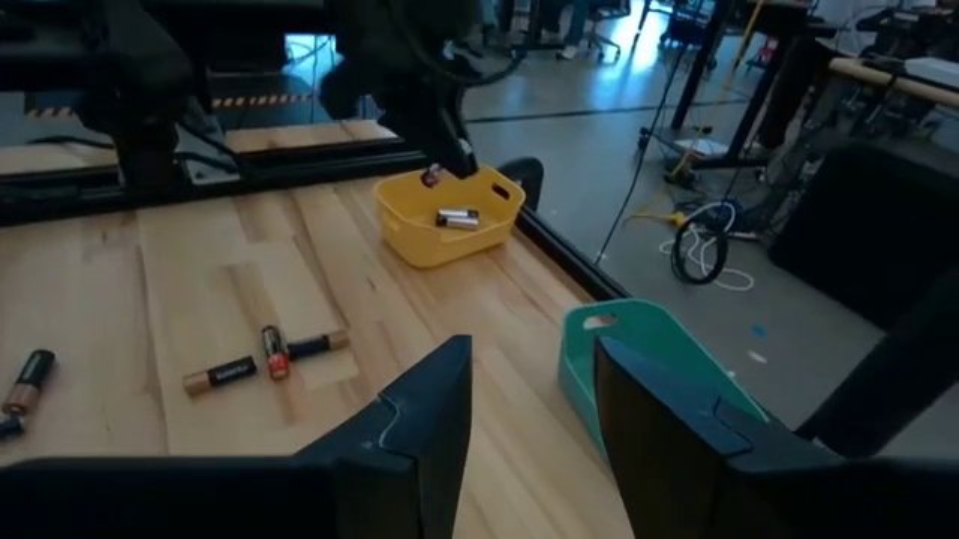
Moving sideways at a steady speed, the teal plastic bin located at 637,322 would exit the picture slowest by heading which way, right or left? left
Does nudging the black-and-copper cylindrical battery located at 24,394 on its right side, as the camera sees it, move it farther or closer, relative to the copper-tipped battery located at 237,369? farther
